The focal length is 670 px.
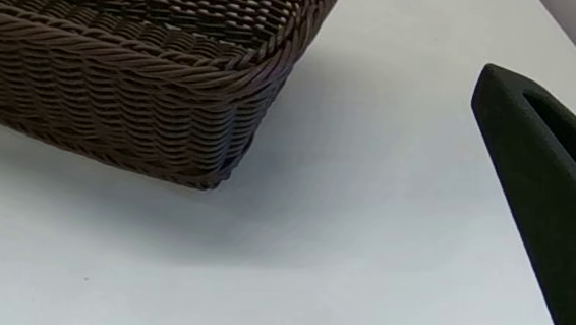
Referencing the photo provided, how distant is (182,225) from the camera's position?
1.120ft

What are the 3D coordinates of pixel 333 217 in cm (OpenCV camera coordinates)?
(2.2, 2.9, 36.9)

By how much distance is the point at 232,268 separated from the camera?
0.327 meters

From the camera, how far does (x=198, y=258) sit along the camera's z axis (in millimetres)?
327

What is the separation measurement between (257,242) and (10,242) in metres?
0.125

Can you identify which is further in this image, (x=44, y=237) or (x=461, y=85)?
(x=461, y=85)

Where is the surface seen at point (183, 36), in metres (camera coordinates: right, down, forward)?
(-0.076, -0.091, 0.475)

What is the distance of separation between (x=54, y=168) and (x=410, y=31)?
310mm

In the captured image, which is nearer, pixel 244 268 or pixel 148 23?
pixel 244 268

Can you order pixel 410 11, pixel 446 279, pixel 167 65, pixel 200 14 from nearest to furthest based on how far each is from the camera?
pixel 167 65 < pixel 446 279 < pixel 200 14 < pixel 410 11

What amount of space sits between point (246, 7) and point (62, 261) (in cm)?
23.5

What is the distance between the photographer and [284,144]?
408 mm

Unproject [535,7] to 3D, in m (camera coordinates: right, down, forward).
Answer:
(0.205, -0.131, 0.609)

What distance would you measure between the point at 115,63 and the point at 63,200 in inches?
3.52

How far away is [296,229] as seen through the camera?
0.357 metres

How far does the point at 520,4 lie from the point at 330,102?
248 millimetres

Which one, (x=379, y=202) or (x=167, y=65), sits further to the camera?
(x=379, y=202)

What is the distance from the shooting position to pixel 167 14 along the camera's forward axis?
0.480m

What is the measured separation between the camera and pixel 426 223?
0.379 m

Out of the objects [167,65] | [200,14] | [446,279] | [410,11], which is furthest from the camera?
[410,11]

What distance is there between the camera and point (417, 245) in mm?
365

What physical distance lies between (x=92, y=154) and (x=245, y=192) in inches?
3.47

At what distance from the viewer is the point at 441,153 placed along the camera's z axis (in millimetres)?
430
